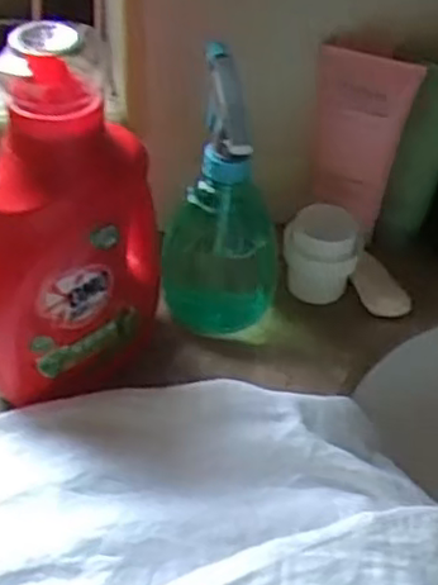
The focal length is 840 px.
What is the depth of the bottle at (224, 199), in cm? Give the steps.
Opposite edges: (218, 41), (218, 338)
Actual size ≈ 21.0 cm
Size in the image = 338 − 41 = 297 px
Depth = focal length × actual size / size in the image = 840 × 21.0 / 297 = 59.4 cm
